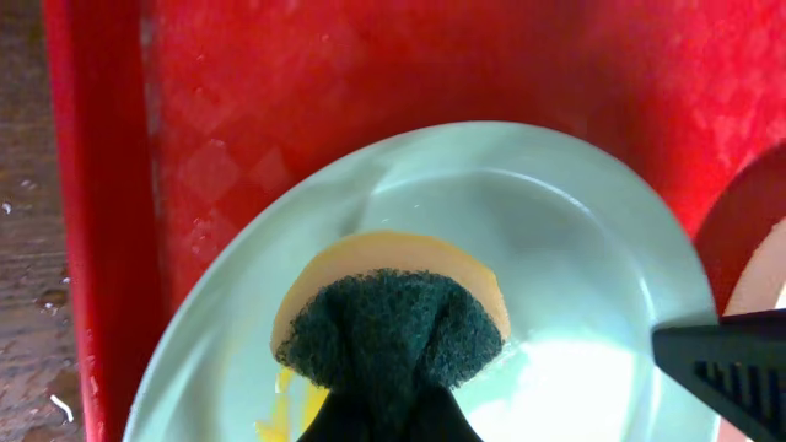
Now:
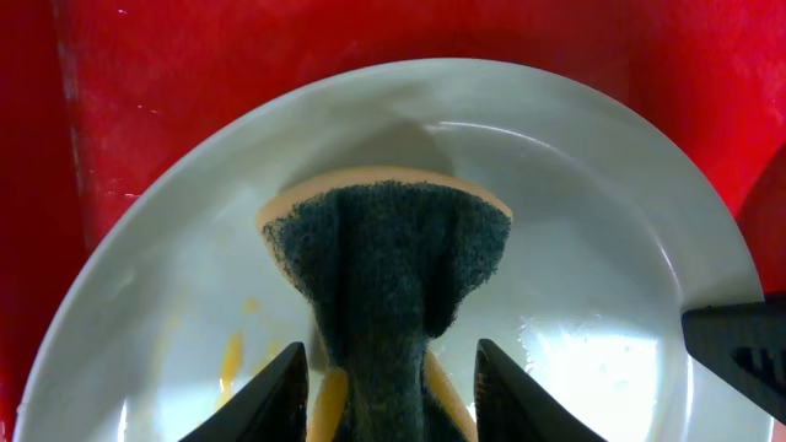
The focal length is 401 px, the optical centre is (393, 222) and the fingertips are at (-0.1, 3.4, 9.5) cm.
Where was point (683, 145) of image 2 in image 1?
[655, 185]
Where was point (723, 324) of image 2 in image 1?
[685, 343]
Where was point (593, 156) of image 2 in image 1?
[588, 196]
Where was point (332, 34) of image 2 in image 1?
[380, 84]
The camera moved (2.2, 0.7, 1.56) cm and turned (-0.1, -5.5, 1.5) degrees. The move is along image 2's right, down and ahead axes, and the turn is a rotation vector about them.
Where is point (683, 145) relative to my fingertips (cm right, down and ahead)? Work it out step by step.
Match in image 1: (655, 185)
Lens distortion: small
Corrected for the turn = (655, 185) rotated by (0.1, 5.5, -1.5) degrees = (713, 174)
Shift in x = 713 - 683 = 30 px
Pixels from centre = 713 - 393 = 320 px
Depth = (focal length * move right - pixels from centre * move ahead) / shift = (401 * 2.2 - 320 * 1.56) / 30 = (882.2 - 499.2) / 30 = 383 / 30 = 12.8 cm
Right of the camera = (x - centre x) * depth / focal length = (683 - 393) * 12.8 / 401 = 9.3 cm
Down from the camera = (y - centre y) * depth / focal length = (145 - 222) * 12.8 / 401 = -2.5 cm
Offset = (right, down, depth) - fingertips = (9.3, -2.5, 12.8) - (-0.1, 3.4, 9.5) = (9.4, -5.9, 3.3) cm
Between the fingers? no
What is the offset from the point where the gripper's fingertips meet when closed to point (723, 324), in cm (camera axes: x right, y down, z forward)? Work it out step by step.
Match in image 1: (685, 343)
Lens distortion: small
Corrected for the turn = (685, 343) rotated by (0.1, 5.5, -1.5) degrees = (752, 343)
Shift in x = 752 - 723 = 29 px
Pixels from centre = 752 - 393 = 359 px
Depth = (focal length * move right - pixels from centre * move ahead) / shift = (401 * 2.2 - 359 * 1.56) / 29 = (882.2 - 560.04) / 29 = 322.16 / 29 = 11.1 cm
Right of the camera: about 9.3 cm
Down from the camera: about 2.9 cm
Offset = (right, down, depth) - fingertips = (9.3, 2.9, 11.1) - (-0.1, 3.4, 9.5) = (9.4, -0.5, 1.6) cm
Between the fingers? no
